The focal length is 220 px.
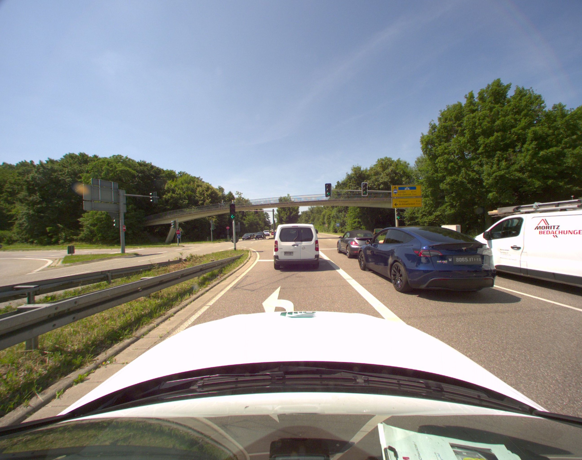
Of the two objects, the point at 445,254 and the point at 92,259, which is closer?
the point at 445,254

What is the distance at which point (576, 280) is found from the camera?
472cm

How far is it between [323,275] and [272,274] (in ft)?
5.92

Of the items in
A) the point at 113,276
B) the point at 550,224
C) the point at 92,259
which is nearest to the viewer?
the point at 550,224

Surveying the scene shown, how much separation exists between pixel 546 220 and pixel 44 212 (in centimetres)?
7049

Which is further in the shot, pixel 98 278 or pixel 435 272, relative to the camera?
pixel 98 278

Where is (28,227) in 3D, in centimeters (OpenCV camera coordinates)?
(-5483, -19, 4486)

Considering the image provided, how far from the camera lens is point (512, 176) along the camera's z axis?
1646 centimetres

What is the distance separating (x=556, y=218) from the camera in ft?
16.9

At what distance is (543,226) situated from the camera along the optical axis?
5.34m

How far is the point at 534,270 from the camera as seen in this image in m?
5.55

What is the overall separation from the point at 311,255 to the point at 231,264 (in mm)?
3504

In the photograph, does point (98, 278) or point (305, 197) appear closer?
point (98, 278)

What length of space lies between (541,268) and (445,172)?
1852 cm

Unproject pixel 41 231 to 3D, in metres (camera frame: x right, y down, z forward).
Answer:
(-53.25, 0.68, 45.76)

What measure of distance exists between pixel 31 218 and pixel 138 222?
772 inches

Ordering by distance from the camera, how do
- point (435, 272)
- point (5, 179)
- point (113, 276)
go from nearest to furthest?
point (435, 272), point (113, 276), point (5, 179)

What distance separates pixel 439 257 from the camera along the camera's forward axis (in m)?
4.53

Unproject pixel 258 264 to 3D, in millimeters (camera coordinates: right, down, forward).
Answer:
(-1635, 1592, 9692)

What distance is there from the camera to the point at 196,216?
44.2 metres

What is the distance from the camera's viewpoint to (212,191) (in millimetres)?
59946

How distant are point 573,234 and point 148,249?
33.1m

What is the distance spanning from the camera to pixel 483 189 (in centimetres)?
1966
